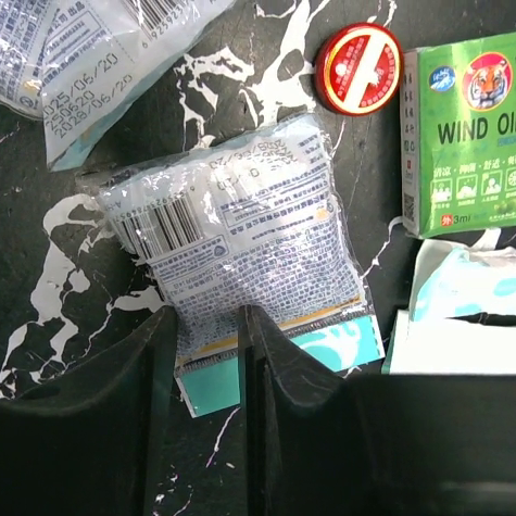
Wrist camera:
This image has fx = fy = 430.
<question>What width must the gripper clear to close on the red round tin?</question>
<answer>Somewhere near 2.5cm.</answer>
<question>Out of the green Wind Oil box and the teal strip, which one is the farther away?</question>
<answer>The farther one is the teal strip.</answer>
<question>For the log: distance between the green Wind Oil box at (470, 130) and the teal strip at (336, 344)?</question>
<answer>About 8.0cm, straight-line.</answer>
